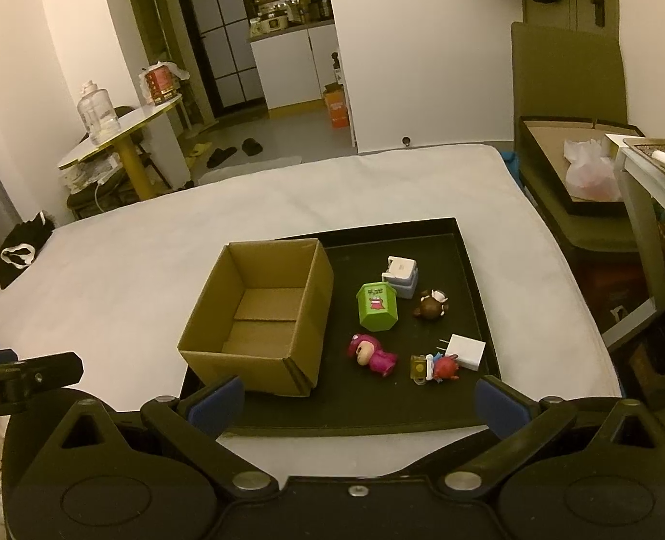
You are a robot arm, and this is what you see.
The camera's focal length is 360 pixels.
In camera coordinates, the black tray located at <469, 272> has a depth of 0.489 m.
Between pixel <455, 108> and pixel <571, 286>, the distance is 1.433 m.
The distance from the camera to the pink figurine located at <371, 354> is 0.419 m.
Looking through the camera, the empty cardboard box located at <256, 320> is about 0.516 m away.
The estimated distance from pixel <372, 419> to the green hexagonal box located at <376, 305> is 0.141 m.
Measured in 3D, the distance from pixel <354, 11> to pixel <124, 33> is 1.221 m.
